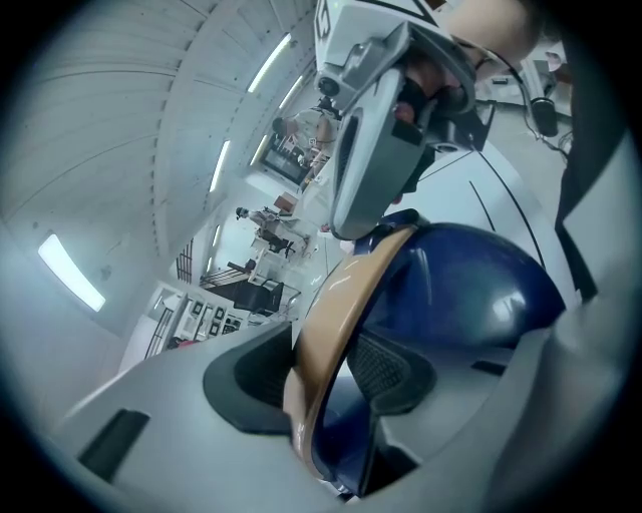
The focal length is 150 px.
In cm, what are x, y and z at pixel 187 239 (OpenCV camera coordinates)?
(-334.5, -28.1, 311.1)

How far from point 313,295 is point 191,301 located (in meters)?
2.604

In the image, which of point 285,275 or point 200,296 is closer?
point 200,296

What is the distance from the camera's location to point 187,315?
17.371ft

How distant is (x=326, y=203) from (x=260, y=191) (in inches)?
154.07

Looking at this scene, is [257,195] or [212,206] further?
[257,195]

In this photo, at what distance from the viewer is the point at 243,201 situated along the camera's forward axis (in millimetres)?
4641

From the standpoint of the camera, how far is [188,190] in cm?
249.7

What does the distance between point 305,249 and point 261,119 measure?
4372 millimetres

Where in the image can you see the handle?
(341, 312)

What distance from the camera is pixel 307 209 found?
1.512 m

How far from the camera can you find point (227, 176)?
4105 mm

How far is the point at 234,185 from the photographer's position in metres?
4.305

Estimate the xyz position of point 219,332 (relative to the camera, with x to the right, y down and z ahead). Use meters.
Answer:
(-1.804, 1.465, 2.244)

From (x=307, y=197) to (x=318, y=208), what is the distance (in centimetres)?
17.5

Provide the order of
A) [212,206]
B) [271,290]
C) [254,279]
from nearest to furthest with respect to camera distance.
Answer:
[271,290] → [254,279] → [212,206]

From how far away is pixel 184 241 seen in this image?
3.020 m

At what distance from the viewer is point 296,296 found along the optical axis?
2672mm
